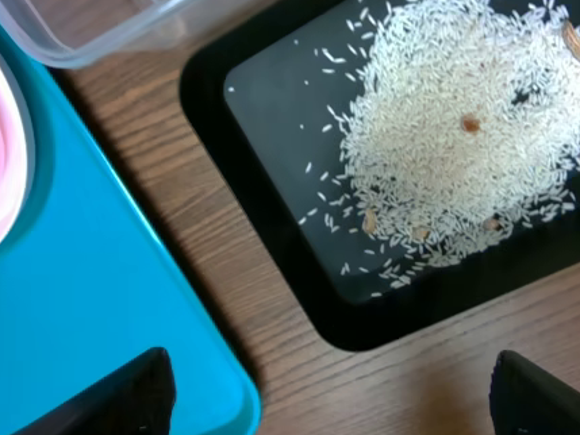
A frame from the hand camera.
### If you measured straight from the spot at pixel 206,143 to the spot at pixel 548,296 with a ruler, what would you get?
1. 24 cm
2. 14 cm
1. 24 cm

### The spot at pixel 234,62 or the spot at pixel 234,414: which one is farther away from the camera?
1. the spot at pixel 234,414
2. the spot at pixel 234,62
1. the spot at pixel 234,414

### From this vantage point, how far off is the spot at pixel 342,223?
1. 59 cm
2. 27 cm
2. 27 cm

